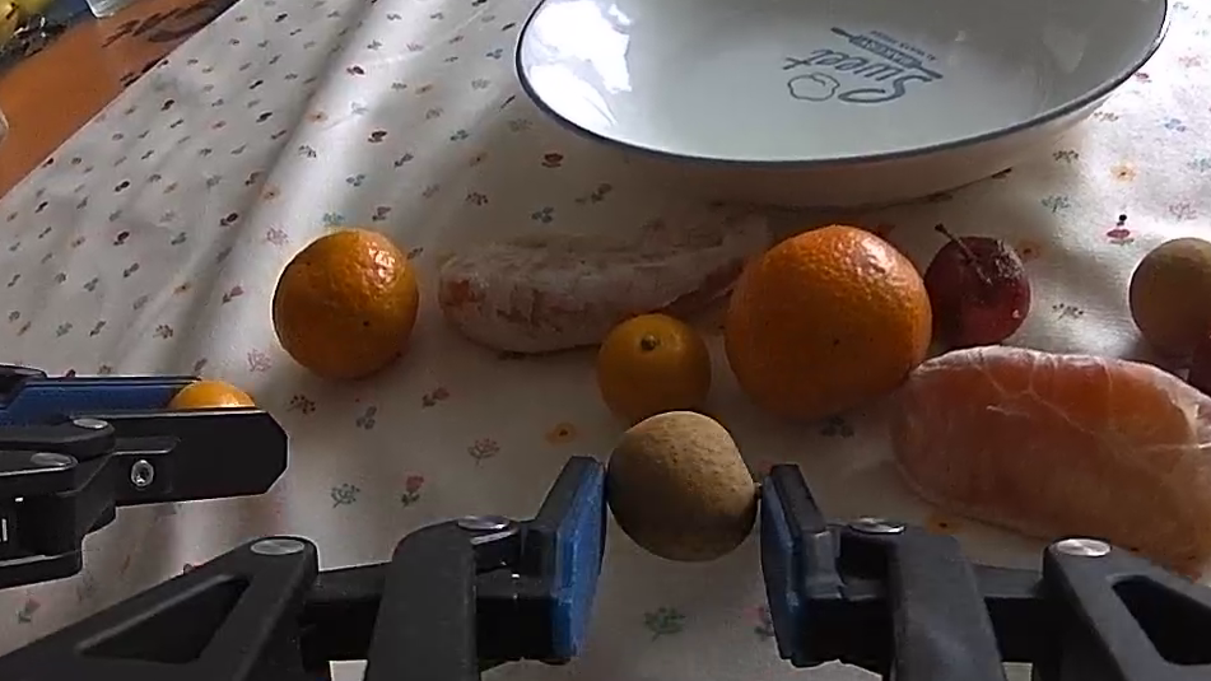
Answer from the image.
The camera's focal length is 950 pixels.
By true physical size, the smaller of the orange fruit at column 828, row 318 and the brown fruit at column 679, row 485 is the brown fruit.
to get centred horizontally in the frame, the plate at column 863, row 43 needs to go left.
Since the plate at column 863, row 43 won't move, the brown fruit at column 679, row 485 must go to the right in the image to meet it.
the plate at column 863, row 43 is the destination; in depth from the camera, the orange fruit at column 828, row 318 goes farther
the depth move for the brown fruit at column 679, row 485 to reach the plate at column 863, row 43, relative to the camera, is farther
